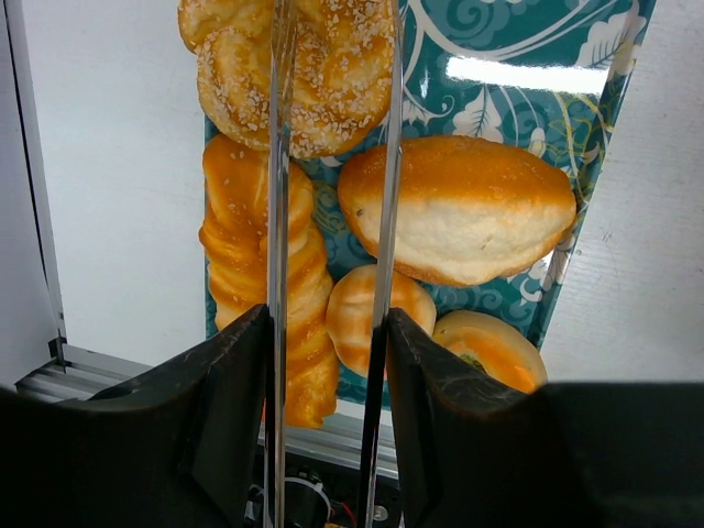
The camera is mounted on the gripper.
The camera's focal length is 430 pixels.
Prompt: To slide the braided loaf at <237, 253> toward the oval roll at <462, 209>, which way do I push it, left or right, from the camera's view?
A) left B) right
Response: B

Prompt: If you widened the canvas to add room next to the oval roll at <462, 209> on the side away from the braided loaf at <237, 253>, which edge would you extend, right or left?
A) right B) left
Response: A

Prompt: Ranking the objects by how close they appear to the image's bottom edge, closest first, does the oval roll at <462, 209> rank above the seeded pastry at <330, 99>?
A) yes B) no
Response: A

